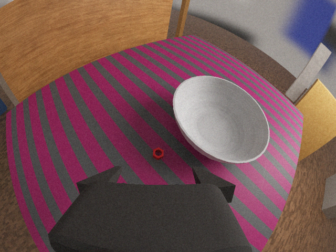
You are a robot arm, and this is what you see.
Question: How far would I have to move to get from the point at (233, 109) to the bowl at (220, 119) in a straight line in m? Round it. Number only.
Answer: 0.04

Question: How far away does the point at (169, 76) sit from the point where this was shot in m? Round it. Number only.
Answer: 0.34

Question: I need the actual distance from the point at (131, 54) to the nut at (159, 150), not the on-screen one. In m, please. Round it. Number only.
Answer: 0.32

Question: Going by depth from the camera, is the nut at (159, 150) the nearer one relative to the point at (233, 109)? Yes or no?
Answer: yes

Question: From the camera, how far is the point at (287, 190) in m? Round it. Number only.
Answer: 0.21

